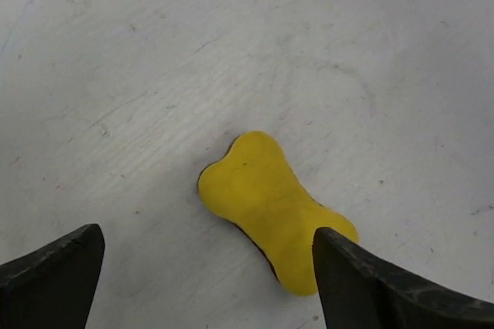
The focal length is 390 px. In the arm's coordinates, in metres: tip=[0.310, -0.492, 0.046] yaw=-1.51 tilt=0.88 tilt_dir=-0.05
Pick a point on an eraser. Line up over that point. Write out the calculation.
Eraser: at (275, 210)
Going straight down, the gripper lands at: (200, 227)
Error right in the picture ≈ 0.031 m
Error up in the picture ≈ 0.008 m
Picture right, in the arm's axes = (cos(yaw), sin(yaw)) = (cos(-1.51), sin(-1.51)) = (0.061, -0.998)
Picture up, in the arm's axes = (-sin(yaw), cos(yaw)) = (0.998, 0.061)
Move = error right × picture right + error up × picture up = 0.031 × (0.061, -0.998) + 0.008 × (0.998, 0.061) = (0.010, -0.030) m
New position = tip + move = (0.310, -0.492) + (0.010, -0.030) = (0.320, -0.522) m
Length of the move = √(0.010² + (-0.030)²) = 0.032 m
Lined up before moving (within 0.02 m)? 0.032 ≥ 0.02, so no
